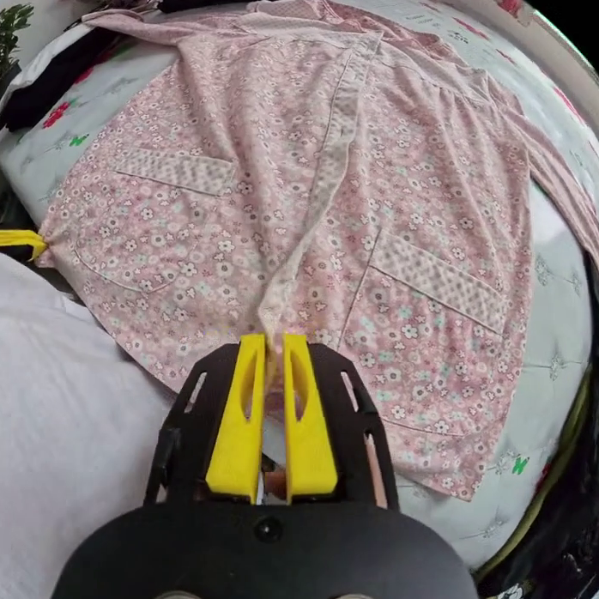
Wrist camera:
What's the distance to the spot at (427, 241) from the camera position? Somewhere near 201 mm.
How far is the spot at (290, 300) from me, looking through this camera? Somewhere near 184 mm.
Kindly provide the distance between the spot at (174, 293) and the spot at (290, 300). My estimate is 94 mm.
